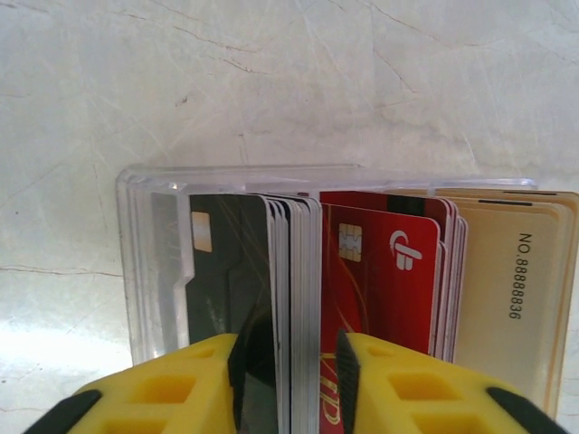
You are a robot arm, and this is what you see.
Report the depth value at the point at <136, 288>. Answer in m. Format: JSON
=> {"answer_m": 0.130}
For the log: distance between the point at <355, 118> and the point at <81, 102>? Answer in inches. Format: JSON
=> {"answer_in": 4.0}
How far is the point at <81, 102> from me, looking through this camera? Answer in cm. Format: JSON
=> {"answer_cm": 11.4}
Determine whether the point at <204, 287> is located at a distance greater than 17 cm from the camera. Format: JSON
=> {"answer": false}
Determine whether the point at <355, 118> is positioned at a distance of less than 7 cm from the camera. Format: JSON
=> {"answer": false}
